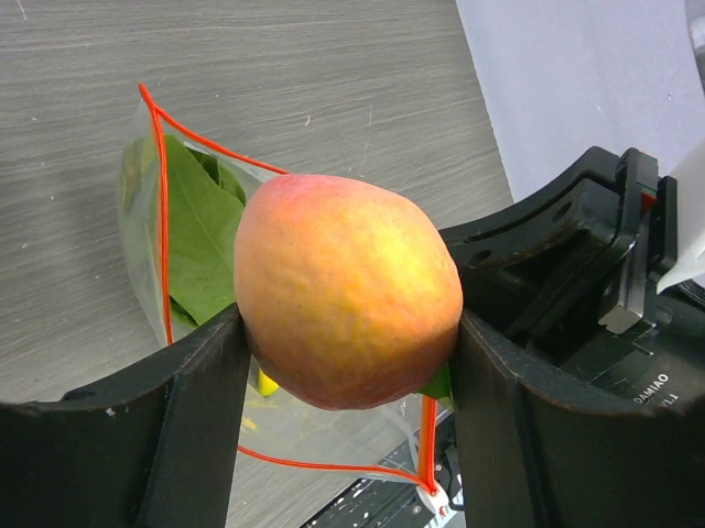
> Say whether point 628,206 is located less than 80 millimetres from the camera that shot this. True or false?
false
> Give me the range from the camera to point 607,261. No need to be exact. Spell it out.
one hundred twenty-one millimetres
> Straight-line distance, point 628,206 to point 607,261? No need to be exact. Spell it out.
twenty millimetres
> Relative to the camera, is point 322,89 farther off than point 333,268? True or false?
true
